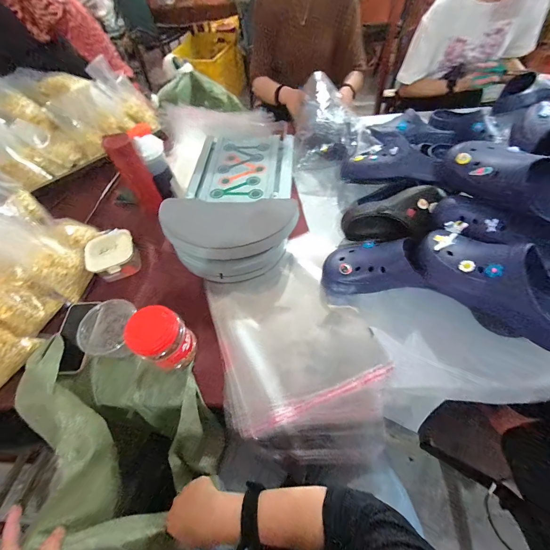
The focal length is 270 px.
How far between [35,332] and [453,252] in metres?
0.877

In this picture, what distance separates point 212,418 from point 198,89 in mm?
1434

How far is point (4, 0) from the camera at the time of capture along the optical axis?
2.404 ft

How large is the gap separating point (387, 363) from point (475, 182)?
16.10 inches

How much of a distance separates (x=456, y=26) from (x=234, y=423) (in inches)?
52.22

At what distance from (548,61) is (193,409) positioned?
1.911 meters

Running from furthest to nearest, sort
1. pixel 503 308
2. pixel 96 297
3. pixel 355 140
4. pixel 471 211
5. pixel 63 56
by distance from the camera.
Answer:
pixel 63 56, pixel 355 140, pixel 96 297, pixel 471 211, pixel 503 308

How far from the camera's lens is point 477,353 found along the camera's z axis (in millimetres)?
504

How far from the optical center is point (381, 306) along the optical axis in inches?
22.46

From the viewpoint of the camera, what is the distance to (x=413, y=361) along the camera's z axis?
526 mm

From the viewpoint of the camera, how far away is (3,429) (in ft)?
2.662

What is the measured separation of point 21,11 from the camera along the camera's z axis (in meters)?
0.760

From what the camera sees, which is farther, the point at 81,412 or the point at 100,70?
the point at 100,70

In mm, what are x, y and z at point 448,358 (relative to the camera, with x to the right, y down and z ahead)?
(331, 159, 514)

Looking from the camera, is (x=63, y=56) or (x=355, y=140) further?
(x=63, y=56)

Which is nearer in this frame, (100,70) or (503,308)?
(503,308)

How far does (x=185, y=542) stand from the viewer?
0.363 meters

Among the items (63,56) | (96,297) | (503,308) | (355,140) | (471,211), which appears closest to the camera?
(503,308)

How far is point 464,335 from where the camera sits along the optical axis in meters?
0.510

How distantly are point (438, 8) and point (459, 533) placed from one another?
1634mm

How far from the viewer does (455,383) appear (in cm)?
51.7

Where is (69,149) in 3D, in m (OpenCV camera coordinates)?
(-0.645, -0.394, 0.847)

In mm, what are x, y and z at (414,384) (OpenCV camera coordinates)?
(269, 212, 522)
